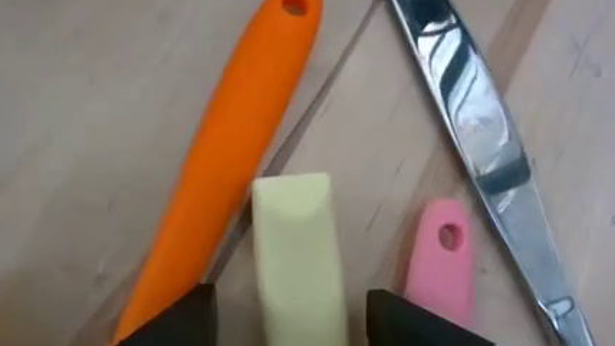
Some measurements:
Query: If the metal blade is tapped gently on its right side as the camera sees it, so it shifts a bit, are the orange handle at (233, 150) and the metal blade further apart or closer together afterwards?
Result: closer together
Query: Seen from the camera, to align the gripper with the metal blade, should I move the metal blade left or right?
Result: left
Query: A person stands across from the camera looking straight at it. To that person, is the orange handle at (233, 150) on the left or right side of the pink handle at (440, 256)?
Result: right
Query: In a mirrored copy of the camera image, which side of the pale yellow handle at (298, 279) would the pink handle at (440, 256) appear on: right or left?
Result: left
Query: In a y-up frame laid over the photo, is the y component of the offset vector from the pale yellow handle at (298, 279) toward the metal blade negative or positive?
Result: positive
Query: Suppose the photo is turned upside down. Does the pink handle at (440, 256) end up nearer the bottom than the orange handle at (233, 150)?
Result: no
